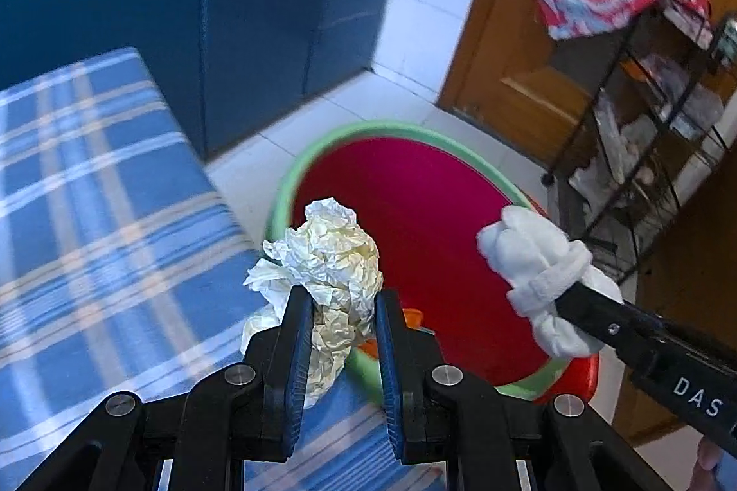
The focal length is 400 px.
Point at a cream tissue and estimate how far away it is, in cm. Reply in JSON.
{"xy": [329, 256], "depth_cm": 11.8}
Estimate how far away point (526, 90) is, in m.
1.19
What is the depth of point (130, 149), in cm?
24.9
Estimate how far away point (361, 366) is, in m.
0.19
